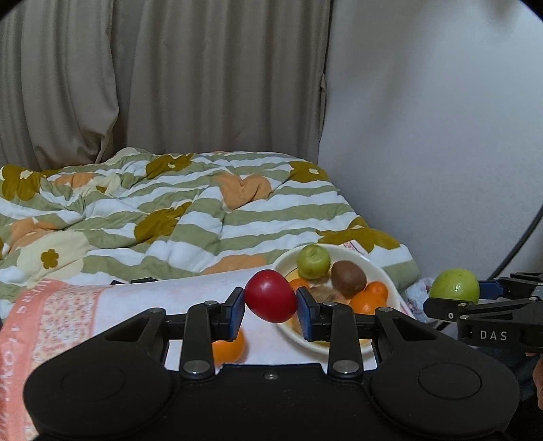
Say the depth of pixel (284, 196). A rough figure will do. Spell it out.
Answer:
nine hundred forty-four millimetres
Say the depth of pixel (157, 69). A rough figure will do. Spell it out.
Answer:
nine hundred sixty-eight millimetres
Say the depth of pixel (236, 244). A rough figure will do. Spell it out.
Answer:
seven hundred thirty-three millimetres
